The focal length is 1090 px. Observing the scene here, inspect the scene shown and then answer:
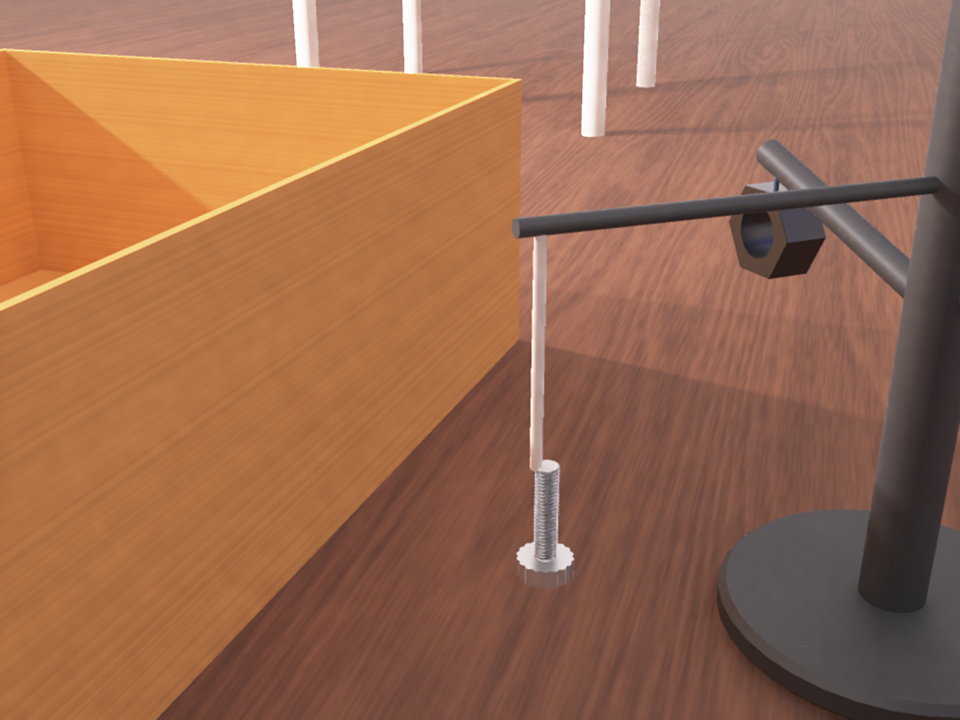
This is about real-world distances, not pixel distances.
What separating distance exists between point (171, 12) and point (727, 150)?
6.271 ft

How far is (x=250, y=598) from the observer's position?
444 mm

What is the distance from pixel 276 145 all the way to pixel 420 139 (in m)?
0.230

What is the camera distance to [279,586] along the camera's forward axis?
46.6 cm

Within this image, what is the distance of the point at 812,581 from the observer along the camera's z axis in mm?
447

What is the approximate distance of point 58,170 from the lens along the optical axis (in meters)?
0.812

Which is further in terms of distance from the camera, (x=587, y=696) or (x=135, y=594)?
(x=587, y=696)

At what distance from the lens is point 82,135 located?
0.791 meters

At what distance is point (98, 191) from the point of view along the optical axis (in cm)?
80.5

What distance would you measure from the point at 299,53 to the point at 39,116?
647 mm

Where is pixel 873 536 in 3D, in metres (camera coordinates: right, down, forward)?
(0.153, 0.069, 0.424)

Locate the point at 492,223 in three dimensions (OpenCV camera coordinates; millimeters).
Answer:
(7, -81, 647)

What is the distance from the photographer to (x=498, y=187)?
64.8 centimetres

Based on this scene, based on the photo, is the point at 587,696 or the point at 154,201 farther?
the point at 154,201

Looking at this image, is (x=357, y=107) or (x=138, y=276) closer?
(x=138, y=276)

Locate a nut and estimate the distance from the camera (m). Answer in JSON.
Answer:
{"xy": [789, 238], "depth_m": 0.470}

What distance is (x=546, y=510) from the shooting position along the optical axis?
1.159 ft

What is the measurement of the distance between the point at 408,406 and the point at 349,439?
6.5cm
